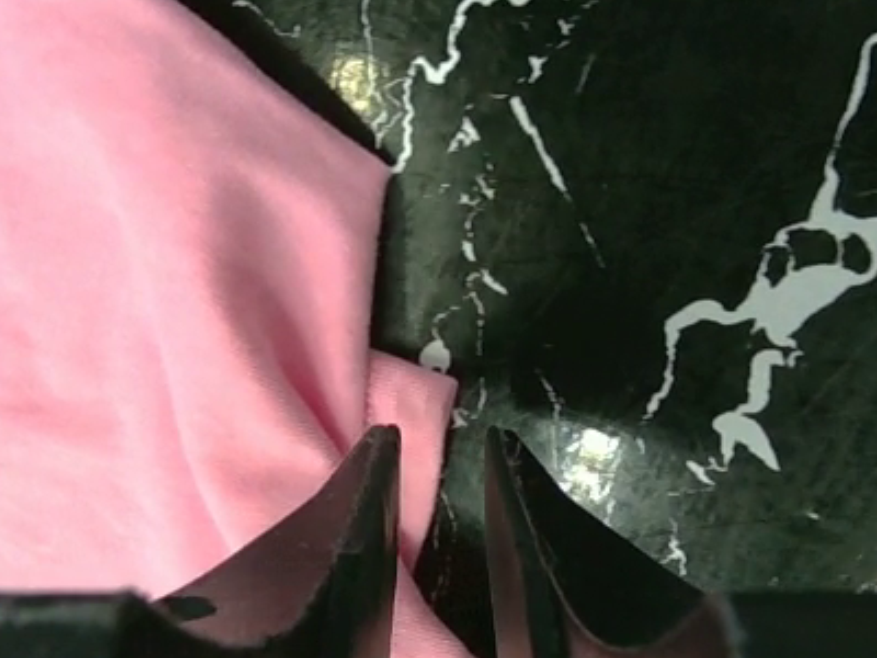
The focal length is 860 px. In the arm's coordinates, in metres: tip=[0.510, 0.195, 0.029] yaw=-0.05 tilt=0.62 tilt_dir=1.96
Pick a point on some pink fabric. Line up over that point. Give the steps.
Pink fabric: at (58, 255)
Where the gripper would land: (460, 412)
Offset right in the image ≈ -0.085 m
Offset up in the image ≈ 0.025 m
Image right, in the arm's axes = (cos(yaw), sin(yaw)) = (cos(-0.05), sin(-0.05)) = (0.999, -0.050)
Image up, in the arm's axes = (-sin(yaw), cos(yaw)) = (0.050, 0.999)
Move = offset right · image right + offset up · image up = -0.085 · (0.999, -0.050) + 0.025 · (0.050, 0.999) = (-0.084, 0.029) m
Target = tip + move = (0.510, 0.195) + (-0.084, 0.029) = (0.426, 0.224) m
Distance to move = √((-0.084)² + 0.029²) = 0.089 m
Lined up to begin with (within 0.02 m)? 0.089 ≥ 0.02, so no
